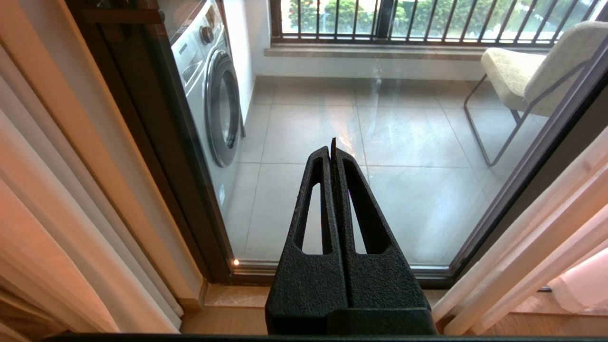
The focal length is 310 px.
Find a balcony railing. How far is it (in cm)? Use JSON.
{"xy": [463, 23], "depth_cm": 50.0}
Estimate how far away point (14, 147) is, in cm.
37.3
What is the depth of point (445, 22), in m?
0.503
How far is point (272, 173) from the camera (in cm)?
82.3
